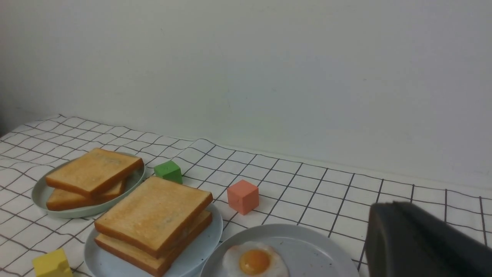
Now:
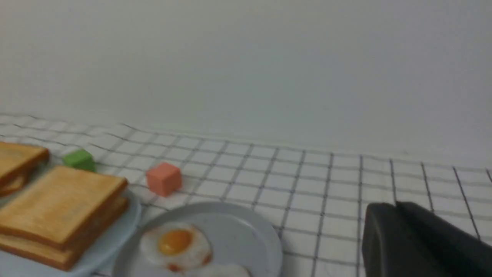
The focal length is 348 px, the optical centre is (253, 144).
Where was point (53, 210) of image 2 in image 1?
[149, 218]
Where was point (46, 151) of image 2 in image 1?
[140, 160]
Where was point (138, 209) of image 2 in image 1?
[220, 225]
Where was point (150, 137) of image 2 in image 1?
[229, 154]
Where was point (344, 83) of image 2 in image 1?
[431, 115]
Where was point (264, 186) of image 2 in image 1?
[339, 213]
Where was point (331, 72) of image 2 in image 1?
[417, 103]
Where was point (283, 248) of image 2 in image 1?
out of view
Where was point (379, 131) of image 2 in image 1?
[467, 166]
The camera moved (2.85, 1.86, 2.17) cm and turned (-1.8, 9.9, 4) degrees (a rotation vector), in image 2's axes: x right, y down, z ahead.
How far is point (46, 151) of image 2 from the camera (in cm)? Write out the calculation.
Same point in image 1: (140, 160)
Lens distortion: small
Corrected for the turn = (140, 160) rotated by (1.8, -9.9, -4) degrees = (70, 160)
Disparity in x = 70 - 46 = 24 px
Pixels from centre = 70 - 253 = -183 px
Depth = (focal length * move right - pixels from centre * move ahead) / disparity = (348 * 2.85 - (-183) * 2.17) / 24 = (991.8 - (-397.11)) / 24 = 1388.91 / 24 = 57.9 cm
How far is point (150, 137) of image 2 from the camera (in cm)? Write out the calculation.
Same point in image 1: (229, 154)
Lens distortion: small
Corrected for the turn = (229, 154) rotated by (1.8, -9.9, -4) degrees = (168, 147)
Disparity in x = 168 - 150 = 18 px
Pixels from centre = 168 - 253 = -85 px
Depth = (focal length * move right - pixels from centre * move ahead) / disparity = (348 * 2.85 - (-85) * 2.17) / 18 = (991.8 - (-184.45)) / 18 = 1176.25 / 18 = 65.3 cm
